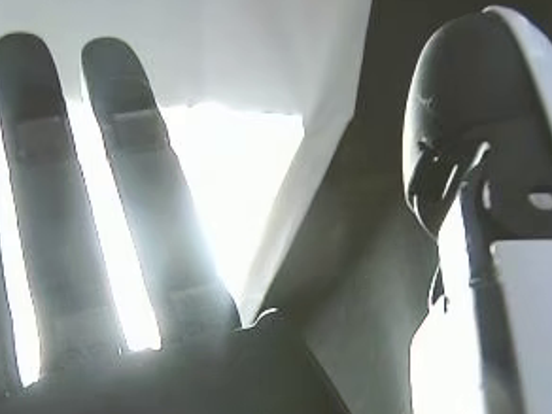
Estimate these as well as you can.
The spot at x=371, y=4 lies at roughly 26.8 inches from the camera.
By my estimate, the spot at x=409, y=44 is 28.9 inches from the camera.
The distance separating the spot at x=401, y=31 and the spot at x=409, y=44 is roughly 0.9 inches.
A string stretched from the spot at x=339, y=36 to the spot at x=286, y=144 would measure 4.9 inches.
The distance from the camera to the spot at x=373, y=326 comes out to 32.0 inches.
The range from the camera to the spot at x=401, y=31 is 28.4 inches.
